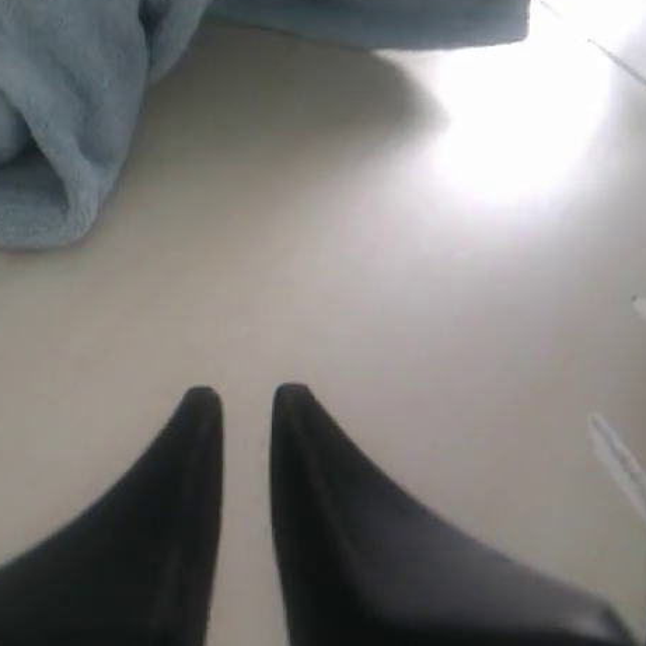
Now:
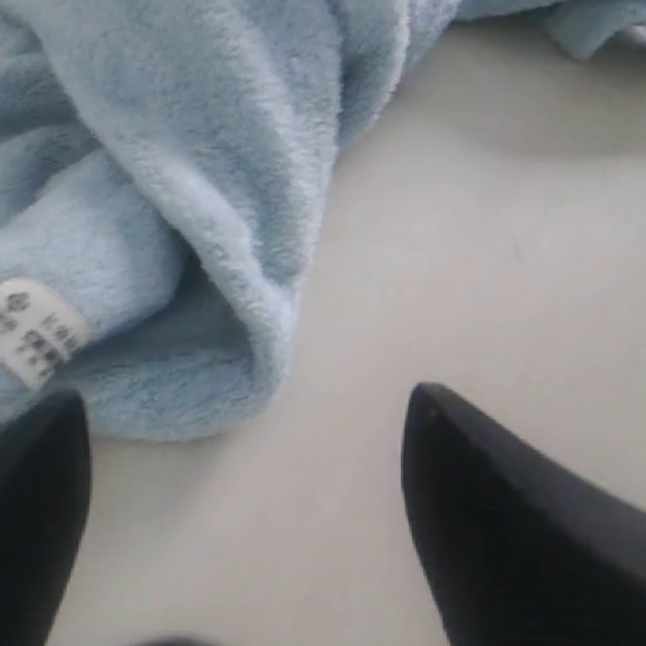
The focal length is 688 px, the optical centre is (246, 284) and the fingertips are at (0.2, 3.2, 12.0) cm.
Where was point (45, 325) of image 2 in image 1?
out of view
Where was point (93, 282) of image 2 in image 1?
out of view
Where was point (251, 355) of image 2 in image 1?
[65, 200]
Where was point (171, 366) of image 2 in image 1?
[7, 194]
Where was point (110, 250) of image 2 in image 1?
out of view
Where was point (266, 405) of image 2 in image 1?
[73, 237]
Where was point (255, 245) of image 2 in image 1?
[77, 130]
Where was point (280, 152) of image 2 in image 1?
[100, 70]
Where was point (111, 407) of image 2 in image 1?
out of view
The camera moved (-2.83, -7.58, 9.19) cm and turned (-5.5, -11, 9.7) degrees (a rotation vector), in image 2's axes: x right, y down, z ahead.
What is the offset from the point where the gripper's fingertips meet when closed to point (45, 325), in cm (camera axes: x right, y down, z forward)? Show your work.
Match in image 1: out of view, so can't triangulate
Estimated depth ≈ 17.8 cm
Right of the camera = (x - centre x) × depth / focal length = (45 - 246) × 17.8 / 688 = -5.2 cm
Down from the camera = (y - centre y) × depth / focal length = (325 - 284) × 17.8 / 688 = 1.1 cm
From the fingertips = (right, down, depth) - fingertips = (-5.2, 1.1, 17.8) - (0.2, 3.2, 12.0) = (-5.4, -2.1, 5.8) cm
Between the fingers? no
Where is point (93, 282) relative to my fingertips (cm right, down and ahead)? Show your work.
Match in image 1: out of view, so can't triangulate
Estimated depth ≈ 18.7 cm
Right of the camera = (x - centre x) × depth / focal length = (93 - 246) × 18.7 / 688 = -4.2 cm
Down from the camera = (y - centre y) × depth / focal length = (282 - 284) × 18.7 / 688 = -0.1 cm
From the fingertips = (right, down, depth) - fingertips = (-4.2, -0.1, 18.7) - (0.2, 3.2, 12.0) = (-4.4, -3.3, 6.7) cm
Between the fingers? no
